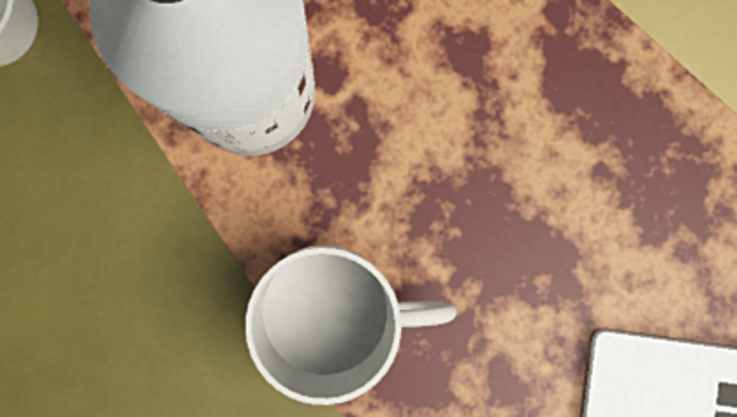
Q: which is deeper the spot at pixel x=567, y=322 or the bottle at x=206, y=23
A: Of the pair the spot at pixel x=567, y=322 and the bottle at x=206, y=23, the one farther out is the spot at pixel x=567, y=322.
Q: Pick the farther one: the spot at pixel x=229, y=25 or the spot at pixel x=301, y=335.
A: When the spot at pixel x=229, y=25 and the spot at pixel x=301, y=335 are compared by camera distance, the farther is the spot at pixel x=301, y=335.
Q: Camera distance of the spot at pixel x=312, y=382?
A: The spot at pixel x=312, y=382 lies at roughly 556mm from the camera.
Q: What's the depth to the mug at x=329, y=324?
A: The distance between the lens and the mug at x=329, y=324 is 591mm.
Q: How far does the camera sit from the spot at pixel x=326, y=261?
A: The camera sees the spot at pixel x=326, y=261 at a depth of 592mm.
